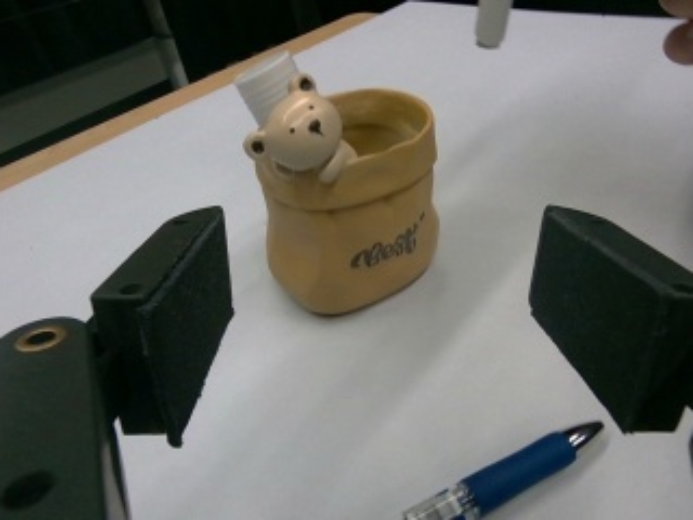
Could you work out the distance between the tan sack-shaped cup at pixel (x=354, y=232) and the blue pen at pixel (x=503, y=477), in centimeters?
10.3cm
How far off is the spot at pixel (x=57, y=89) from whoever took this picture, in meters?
1.556m
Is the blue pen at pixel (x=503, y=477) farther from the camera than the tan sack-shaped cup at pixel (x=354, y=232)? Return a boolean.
false
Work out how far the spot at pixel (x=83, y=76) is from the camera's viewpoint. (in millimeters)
1594mm
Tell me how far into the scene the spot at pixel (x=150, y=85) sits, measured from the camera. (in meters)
1.785m
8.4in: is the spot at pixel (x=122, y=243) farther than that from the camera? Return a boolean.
true
